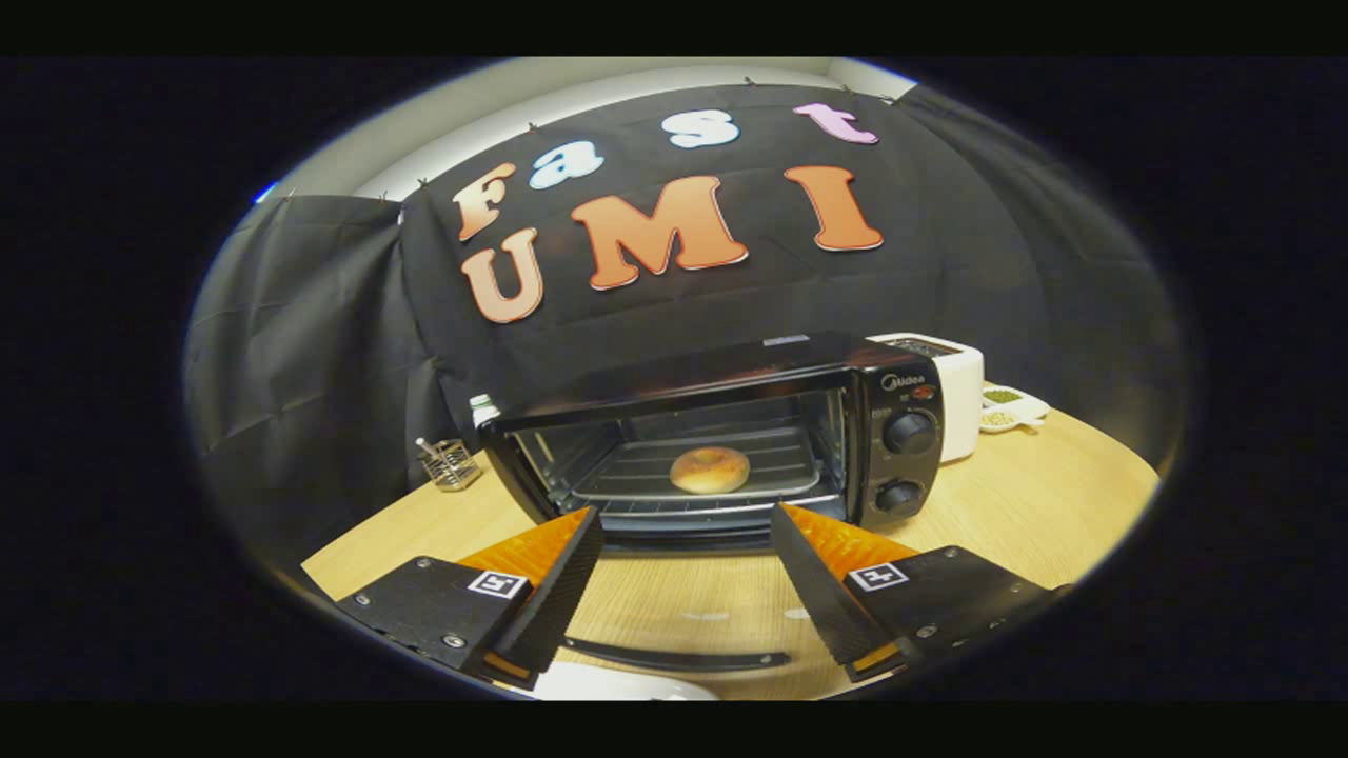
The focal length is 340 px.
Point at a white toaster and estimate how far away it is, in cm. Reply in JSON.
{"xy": [955, 392], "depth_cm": 25.7}
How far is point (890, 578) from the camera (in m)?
0.064
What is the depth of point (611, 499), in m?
0.306
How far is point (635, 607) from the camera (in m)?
0.219
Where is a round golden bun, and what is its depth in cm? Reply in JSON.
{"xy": [708, 469], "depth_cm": 29.5}
